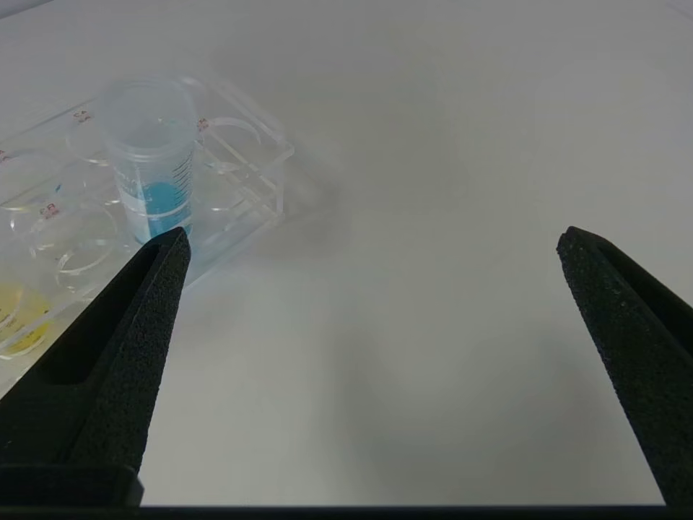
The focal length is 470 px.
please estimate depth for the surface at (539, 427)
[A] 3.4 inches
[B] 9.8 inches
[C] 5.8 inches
B
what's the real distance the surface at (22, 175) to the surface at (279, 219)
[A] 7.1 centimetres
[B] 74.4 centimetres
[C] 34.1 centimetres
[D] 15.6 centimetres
D
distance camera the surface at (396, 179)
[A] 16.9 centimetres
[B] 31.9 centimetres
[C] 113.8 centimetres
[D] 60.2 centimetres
B
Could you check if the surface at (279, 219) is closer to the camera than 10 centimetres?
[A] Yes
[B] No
B
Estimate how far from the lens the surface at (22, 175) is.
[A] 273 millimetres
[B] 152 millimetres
A
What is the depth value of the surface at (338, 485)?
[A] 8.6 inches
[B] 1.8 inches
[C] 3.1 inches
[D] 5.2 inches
A
